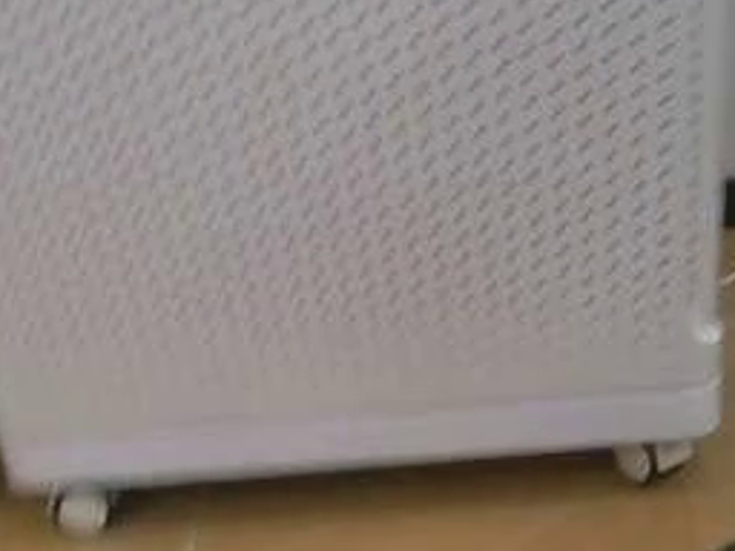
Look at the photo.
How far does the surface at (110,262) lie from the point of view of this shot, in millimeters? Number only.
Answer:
799
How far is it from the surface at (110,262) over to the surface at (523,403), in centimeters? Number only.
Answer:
31.3
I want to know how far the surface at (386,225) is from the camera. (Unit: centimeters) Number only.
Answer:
77.6
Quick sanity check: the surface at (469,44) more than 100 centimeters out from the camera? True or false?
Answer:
False
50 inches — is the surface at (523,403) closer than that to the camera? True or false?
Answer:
True
